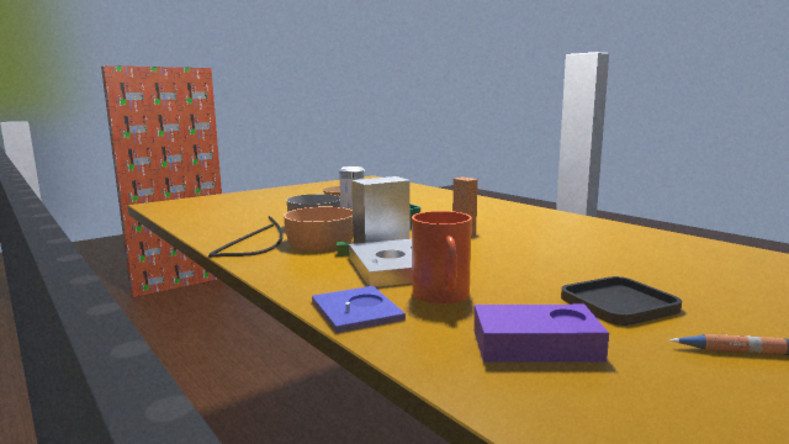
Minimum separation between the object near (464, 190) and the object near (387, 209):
13 cm
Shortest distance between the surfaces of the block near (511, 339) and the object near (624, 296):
5 cm
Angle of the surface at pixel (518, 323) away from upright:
90°
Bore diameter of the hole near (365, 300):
5 cm
